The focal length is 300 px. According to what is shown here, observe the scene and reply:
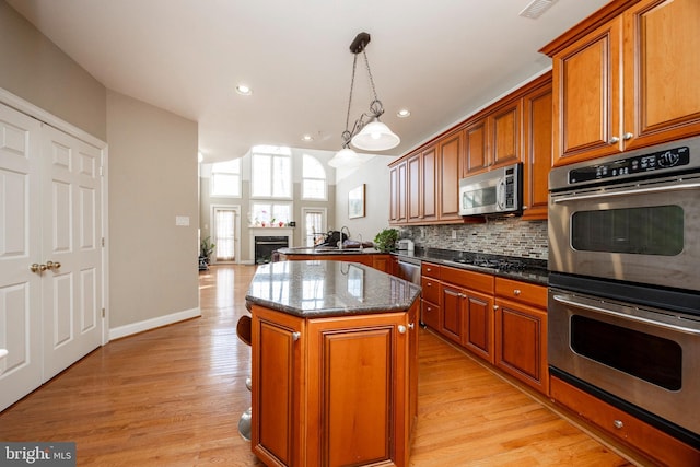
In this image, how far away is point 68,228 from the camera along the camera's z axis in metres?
2.48

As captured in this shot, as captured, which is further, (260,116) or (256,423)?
(260,116)

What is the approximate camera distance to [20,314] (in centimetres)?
202

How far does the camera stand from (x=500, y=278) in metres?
2.25

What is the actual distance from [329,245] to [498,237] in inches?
114

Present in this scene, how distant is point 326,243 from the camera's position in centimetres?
537

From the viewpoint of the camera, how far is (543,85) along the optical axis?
2178mm

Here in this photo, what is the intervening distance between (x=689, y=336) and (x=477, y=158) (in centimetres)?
201

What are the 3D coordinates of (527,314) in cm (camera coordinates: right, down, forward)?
(120, 55, 201)

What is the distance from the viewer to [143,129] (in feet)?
10.9

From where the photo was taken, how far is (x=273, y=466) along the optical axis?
4.25ft

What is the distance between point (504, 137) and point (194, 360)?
3334mm

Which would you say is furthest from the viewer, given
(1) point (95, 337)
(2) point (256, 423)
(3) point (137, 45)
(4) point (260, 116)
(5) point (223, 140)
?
(5) point (223, 140)

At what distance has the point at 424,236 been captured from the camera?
4.40 metres

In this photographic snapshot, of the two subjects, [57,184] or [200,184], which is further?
[200,184]

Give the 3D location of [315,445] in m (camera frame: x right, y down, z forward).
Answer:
(-0.14, 0.85, 1.19)

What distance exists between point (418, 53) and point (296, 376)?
238cm

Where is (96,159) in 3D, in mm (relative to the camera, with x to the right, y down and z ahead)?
(-2431, -714, 2852)

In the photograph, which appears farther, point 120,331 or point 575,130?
point 120,331

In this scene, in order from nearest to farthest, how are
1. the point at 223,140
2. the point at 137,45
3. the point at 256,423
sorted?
the point at 256,423 < the point at 137,45 < the point at 223,140

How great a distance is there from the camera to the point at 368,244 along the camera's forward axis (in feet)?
17.3

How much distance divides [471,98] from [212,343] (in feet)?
12.1

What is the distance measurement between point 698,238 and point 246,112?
3725 mm
